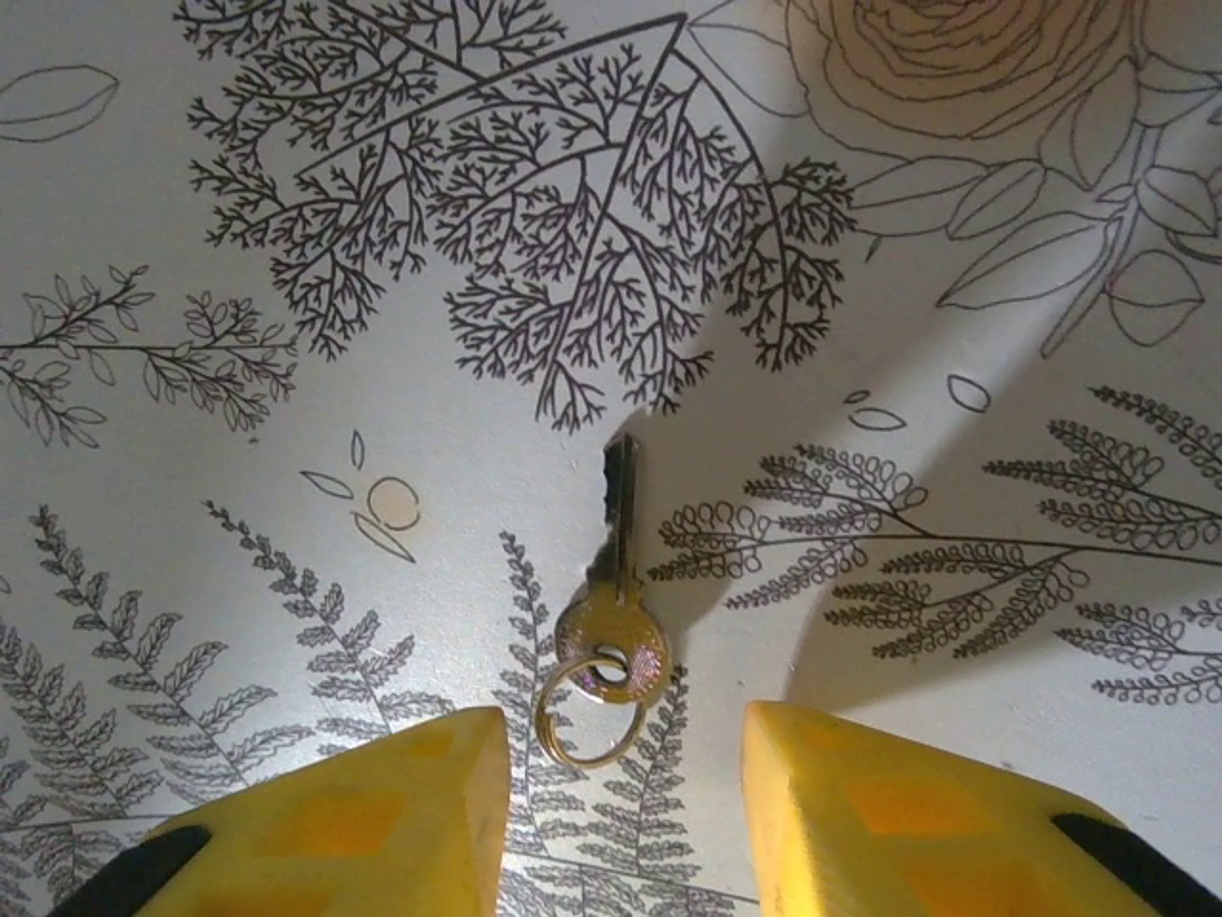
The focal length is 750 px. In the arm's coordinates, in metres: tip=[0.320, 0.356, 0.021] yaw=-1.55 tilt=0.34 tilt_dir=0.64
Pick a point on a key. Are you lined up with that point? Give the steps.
Key: at (613, 572)
Where the gripper would land: (633, 719)
Error right in the picture ~ -0.003 m
Error up in the picture ~ 0.020 m
Picture right, in the arm's axes = (cos(yaw), sin(yaw)) = (cos(-1.55), sin(-1.55)) = (0.021, -1.000)
Picture up, in the arm's axes = (-sin(yaw), cos(yaw)) = (1.000, 0.021)
Move = error right * picture right + error up * picture up = -0.003 * (0.021, -1.000) + 0.020 * (1.000, 0.021) = (0.020, 0.003) m
New position = tip + move = (0.320, 0.356) + (0.020, 0.003) = (0.340, 0.359) m
Length of the move = sqrt(0.020**2 + 0.003**2) = 0.02022 m
Lined up (within 0.02 m)? 0.02022 >= 0.02, so no
